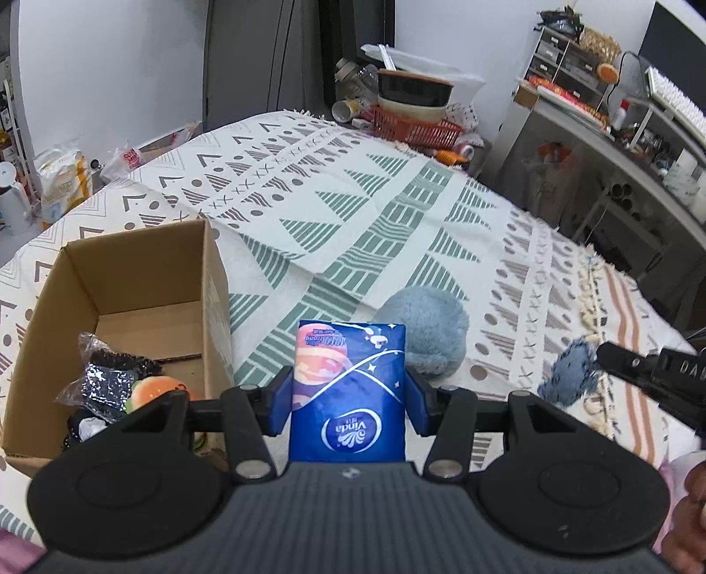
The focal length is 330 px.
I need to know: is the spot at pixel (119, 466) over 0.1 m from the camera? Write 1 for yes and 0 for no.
0
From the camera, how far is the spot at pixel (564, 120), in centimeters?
about 43.8 cm
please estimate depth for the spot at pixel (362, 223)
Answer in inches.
about 17.1 in
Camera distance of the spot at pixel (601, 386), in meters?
about 0.312 m
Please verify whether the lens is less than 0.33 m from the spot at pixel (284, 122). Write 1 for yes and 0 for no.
0
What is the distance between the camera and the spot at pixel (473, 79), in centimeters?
about 62.5 cm
